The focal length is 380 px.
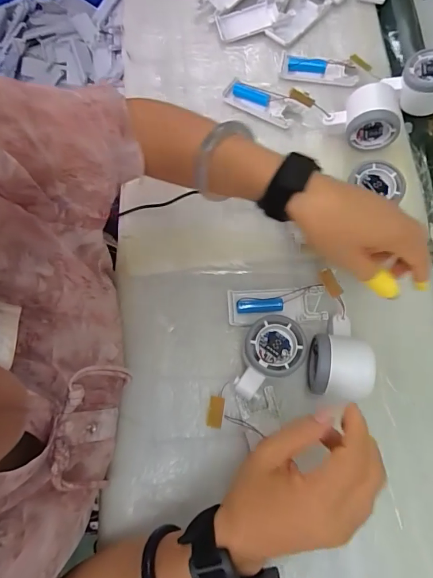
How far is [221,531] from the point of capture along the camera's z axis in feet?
0.888

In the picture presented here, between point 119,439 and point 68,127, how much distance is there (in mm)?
294

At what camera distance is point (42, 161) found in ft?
0.878

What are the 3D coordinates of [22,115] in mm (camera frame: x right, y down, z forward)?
(-124, -111, 246)

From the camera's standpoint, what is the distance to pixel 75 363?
32.2 centimetres

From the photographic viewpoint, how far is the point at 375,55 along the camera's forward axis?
539mm

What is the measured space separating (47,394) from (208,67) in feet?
1.533

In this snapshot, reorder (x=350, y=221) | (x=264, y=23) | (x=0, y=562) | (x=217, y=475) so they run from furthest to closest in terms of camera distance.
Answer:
1. (x=264, y=23)
2. (x=217, y=475)
3. (x=350, y=221)
4. (x=0, y=562)

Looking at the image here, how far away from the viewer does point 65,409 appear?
296 mm

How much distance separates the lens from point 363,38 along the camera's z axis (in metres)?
0.539

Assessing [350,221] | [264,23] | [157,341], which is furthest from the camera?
[264,23]

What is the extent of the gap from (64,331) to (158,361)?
12.3 centimetres

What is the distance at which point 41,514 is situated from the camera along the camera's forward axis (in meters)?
0.280

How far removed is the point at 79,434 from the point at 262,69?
493 millimetres

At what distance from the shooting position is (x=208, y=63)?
532 mm

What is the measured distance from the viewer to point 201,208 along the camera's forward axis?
458 mm

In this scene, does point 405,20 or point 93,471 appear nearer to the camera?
point 93,471

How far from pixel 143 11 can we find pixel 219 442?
0.584 m

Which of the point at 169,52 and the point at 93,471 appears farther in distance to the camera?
the point at 169,52

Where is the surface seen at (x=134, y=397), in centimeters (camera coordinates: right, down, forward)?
(-8.5, 11.3, 40.2)

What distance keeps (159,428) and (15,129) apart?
0.295m

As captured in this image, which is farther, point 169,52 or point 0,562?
point 169,52

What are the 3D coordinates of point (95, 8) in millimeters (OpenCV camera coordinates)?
(-261, -605, 831)
